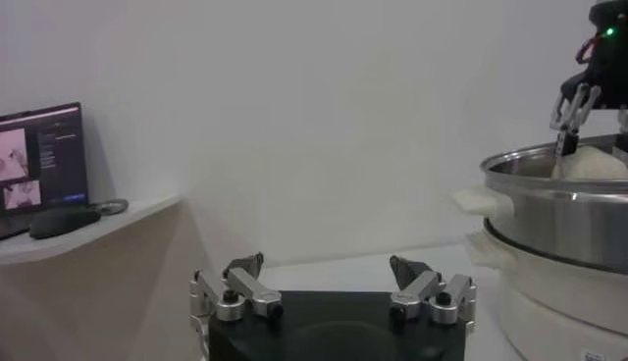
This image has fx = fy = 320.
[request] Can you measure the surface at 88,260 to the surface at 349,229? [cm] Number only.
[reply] 71
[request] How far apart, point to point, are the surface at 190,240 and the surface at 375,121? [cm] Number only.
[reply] 54
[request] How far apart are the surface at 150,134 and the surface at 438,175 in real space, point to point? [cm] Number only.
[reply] 68
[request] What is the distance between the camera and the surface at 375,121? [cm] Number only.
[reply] 70
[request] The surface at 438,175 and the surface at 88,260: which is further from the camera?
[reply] surface at 88,260
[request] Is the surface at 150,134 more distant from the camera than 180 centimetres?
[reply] no
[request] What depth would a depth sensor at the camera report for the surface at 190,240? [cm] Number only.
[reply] 81
